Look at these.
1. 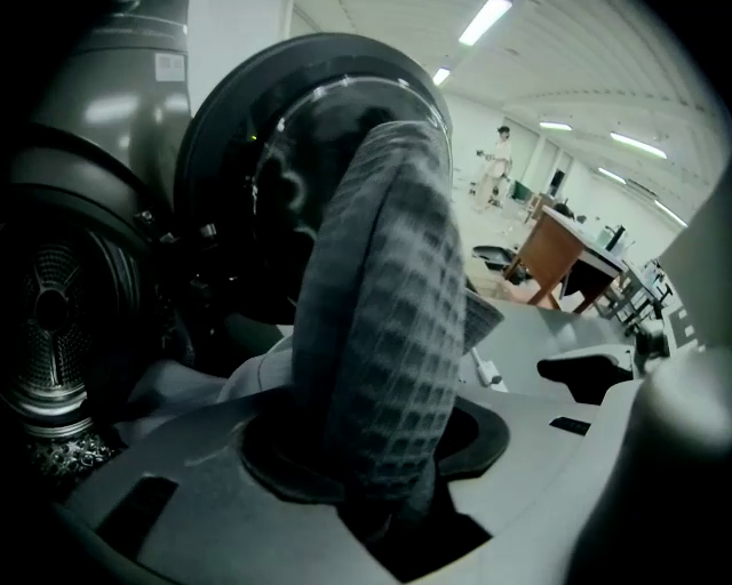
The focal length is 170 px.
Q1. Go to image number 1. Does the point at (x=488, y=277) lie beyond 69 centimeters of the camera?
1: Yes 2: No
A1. 1: Yes

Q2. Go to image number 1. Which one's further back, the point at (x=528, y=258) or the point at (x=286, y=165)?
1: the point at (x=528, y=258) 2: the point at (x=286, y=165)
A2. 1: the point at (x=528, y=258)

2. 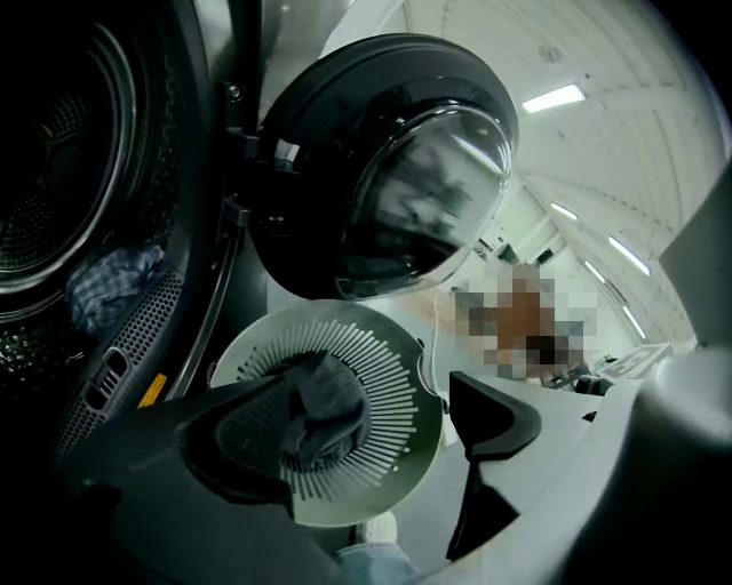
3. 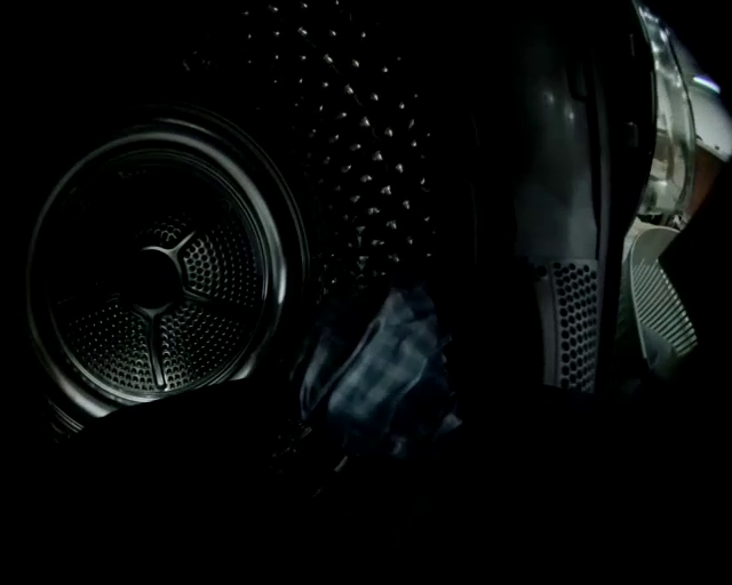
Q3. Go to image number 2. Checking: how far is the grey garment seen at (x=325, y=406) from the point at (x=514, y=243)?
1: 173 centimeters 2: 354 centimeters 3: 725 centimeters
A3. 3: 725 centimeters

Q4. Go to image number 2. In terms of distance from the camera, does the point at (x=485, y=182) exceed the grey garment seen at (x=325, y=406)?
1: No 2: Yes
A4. 1: No

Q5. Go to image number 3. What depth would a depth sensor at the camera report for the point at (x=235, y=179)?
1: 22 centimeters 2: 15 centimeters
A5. 1: 22 centimeters

